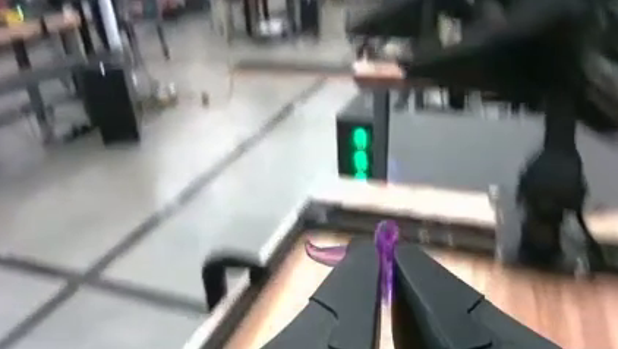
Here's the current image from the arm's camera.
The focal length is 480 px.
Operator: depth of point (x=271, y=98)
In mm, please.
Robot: Roughly 4231 millimetres.
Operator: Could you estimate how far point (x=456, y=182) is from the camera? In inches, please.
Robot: Roughly 64.9 inches from the viewpoint.
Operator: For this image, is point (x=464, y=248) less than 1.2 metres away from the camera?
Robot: Yes
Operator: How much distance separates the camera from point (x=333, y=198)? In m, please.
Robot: Roughly 0.846 metres.
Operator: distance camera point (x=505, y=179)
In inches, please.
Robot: Close to 62.0 inches.
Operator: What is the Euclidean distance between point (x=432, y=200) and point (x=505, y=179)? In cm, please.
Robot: Around 87.6 centimetres, point to point.
